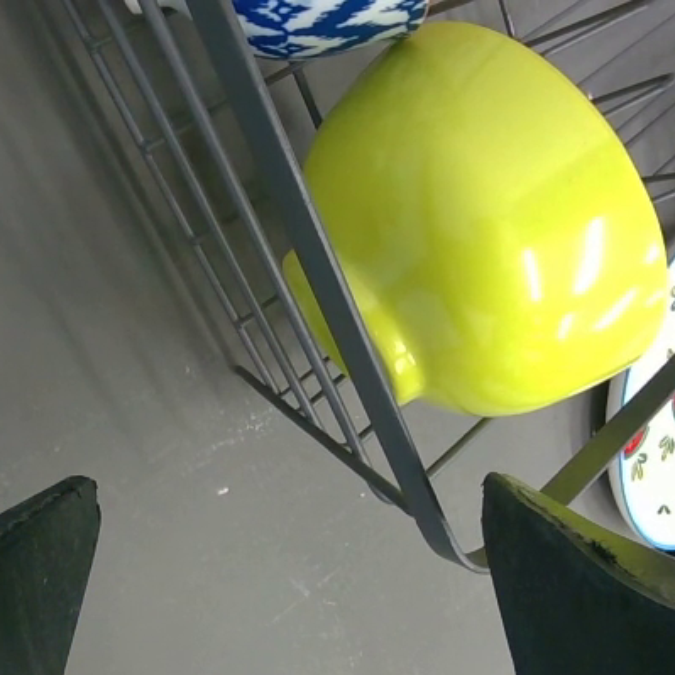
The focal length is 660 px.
Is the target, the yellow-green bowl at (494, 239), left or right of where the fingers are?

right

How far back from the lens is the yellow-green bowl, in millimeters? Number only.

137

